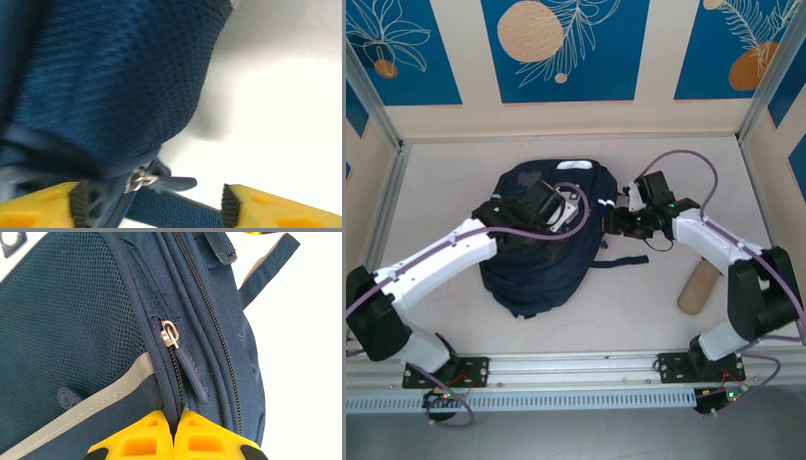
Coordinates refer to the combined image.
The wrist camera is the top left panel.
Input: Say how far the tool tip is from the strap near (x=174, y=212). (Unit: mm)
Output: 114
